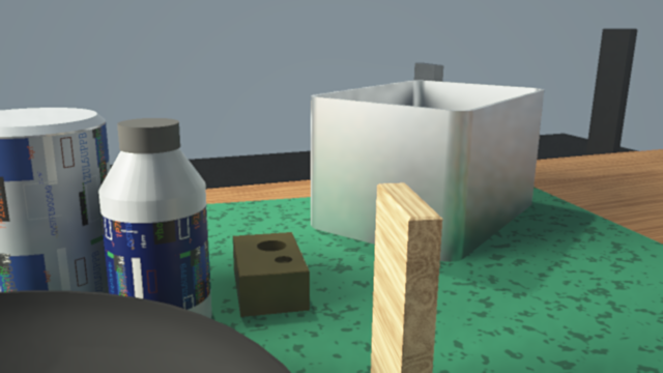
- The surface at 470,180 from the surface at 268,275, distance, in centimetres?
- 15.9 centimeters
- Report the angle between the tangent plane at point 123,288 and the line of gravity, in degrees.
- 0 degrees
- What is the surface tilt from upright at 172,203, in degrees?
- 1 degree
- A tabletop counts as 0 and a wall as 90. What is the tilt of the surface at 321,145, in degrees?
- 90 degrees
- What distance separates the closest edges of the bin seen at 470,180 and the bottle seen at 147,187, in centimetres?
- 14.1 centimeters
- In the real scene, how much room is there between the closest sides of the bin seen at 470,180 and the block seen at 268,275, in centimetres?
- 6.9 centimeters
